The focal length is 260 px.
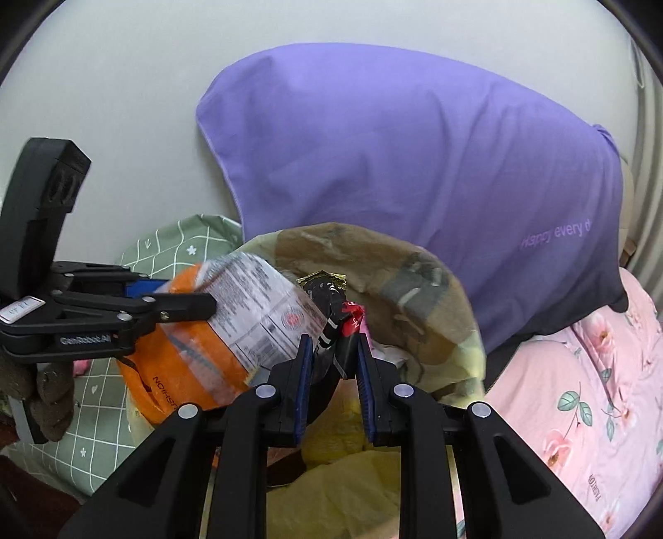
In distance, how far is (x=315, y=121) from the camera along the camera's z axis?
0.226 metres

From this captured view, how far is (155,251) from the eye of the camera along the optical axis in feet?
1.095

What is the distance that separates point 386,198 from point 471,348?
0.189m

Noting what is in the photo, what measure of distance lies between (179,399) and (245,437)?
0.109 metres

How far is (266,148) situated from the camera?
250mm

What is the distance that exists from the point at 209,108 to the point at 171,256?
0.701ft

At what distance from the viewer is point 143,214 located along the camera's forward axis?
0.340m

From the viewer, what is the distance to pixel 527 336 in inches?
17.04

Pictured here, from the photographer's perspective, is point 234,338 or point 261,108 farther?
point 261,108

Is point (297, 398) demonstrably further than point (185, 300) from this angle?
No

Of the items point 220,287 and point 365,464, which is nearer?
point 365,464

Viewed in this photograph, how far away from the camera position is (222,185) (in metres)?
0.355

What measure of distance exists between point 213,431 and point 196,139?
380 mm

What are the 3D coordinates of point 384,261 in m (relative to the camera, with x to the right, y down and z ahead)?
(0.036, -0.012, 0.170)

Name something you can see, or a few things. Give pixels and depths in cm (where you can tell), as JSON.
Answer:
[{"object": "yellow trash bag", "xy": [415, 265], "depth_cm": 15.3}, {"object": "purple pillow", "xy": [415, 158], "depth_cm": 23.7}, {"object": "pink quilt", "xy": [579, 394]}, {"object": "black-and-red wrapper", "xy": [335, 319], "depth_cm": 11.2}]

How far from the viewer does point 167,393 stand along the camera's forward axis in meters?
0.126

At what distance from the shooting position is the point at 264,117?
23.8 centimetres

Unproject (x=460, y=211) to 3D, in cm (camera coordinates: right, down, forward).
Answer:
(15.4, -7.9, 26.9)
